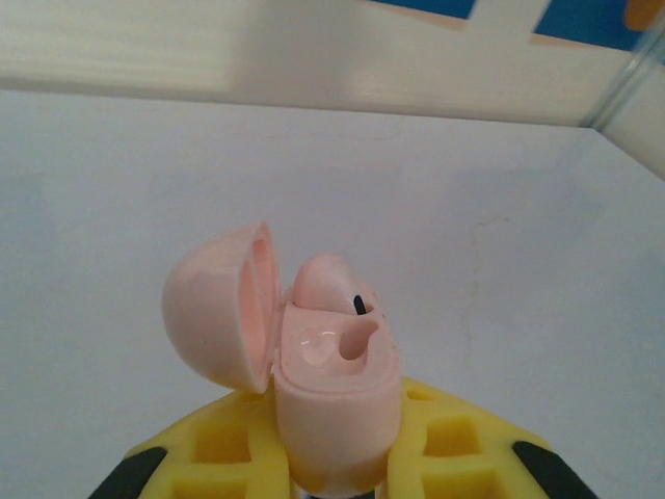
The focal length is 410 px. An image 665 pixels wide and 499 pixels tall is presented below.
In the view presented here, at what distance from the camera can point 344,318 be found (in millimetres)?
76

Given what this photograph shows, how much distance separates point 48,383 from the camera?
0.727ft

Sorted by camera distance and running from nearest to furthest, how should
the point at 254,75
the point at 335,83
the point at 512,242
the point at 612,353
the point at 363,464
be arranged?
the point at 363,464
the point at 612,353
the point at 512,242
the point at 254,75
the point at 335,83

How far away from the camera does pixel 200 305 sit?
6.2 cm

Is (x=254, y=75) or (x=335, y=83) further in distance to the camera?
(x=335, y=83)

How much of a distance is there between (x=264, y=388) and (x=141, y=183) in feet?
1.09

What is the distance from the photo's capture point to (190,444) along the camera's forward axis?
0.06 metres

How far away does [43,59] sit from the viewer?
408 mm

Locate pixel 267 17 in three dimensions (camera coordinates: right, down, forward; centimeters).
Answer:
(-7.4, -26.1, 45.8)

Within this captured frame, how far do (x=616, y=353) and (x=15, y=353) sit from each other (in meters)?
0.44

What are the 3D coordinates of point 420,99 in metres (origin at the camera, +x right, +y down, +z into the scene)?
(0.131, -0.226, 0.615)

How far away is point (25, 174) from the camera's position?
0.32 m

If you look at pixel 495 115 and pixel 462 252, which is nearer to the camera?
pixel 462 252

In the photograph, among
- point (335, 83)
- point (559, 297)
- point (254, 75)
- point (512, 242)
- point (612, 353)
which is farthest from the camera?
point (335, 83)

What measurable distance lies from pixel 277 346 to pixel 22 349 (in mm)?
236

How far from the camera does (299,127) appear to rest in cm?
48.8

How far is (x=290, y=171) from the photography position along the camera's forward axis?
0.42 metres

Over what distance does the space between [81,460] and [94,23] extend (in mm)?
403

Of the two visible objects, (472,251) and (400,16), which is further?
(400,16)

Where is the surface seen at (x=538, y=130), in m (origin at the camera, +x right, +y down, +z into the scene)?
(0.346, -0.199, 0.682)

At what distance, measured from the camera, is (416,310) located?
0.33 m

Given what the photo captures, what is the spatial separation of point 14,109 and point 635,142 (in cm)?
93.5
